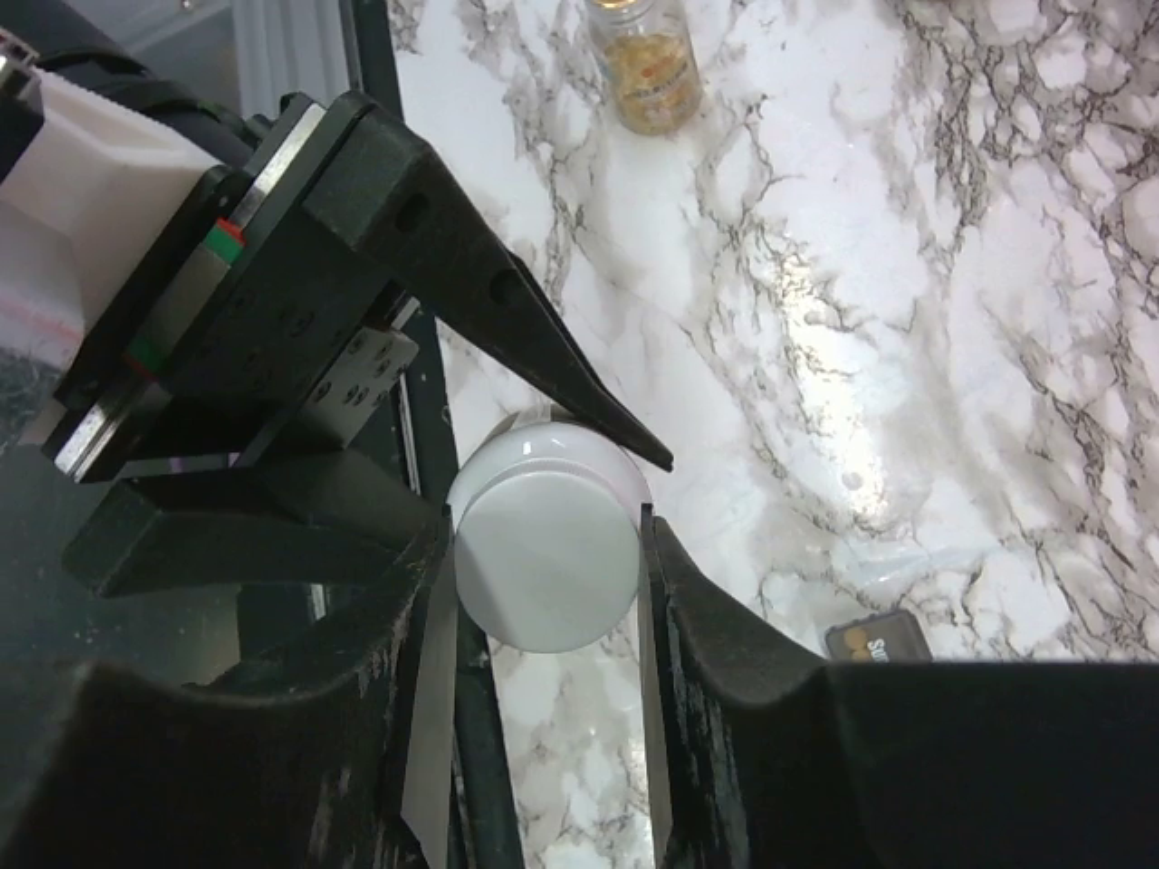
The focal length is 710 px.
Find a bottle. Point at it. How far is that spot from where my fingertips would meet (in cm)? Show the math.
Where the fingertips would meet: at (555, 532), depth ≈ 14.9 cm
Bottle: at (641, 44), depth ≈ 35.1 cm
Ahead = object depth - fingertip depth = 35.1 - 14.9 = 20.2 cm
Right of the fingertips ≈ 3.5 cm
Down from the fingertips ≈ -21.6 cm
Distance = √(ahead² + right² + down²) = √(20.2² + 3.5² + (-21.6)²) = 29.8 cm
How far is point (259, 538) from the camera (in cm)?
14.4
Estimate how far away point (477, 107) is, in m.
0.457
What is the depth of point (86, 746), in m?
0.039
